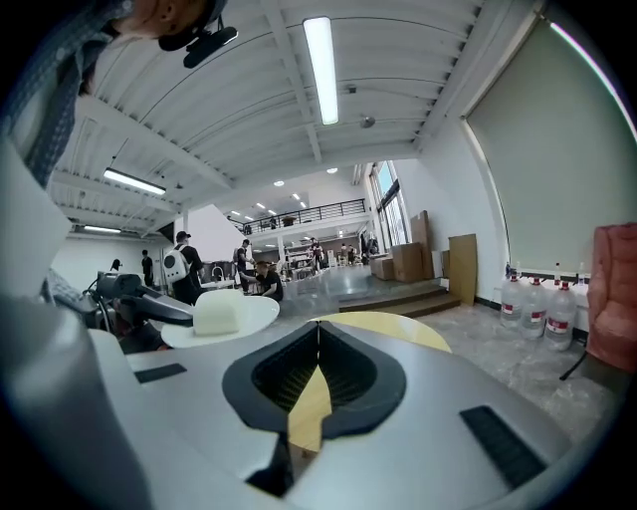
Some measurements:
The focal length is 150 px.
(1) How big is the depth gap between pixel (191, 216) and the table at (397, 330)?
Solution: around 2.77 m
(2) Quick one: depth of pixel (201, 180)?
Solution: around 2.46 m
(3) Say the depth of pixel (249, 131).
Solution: around 1.67 m
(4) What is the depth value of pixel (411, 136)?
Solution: around 2.09 m
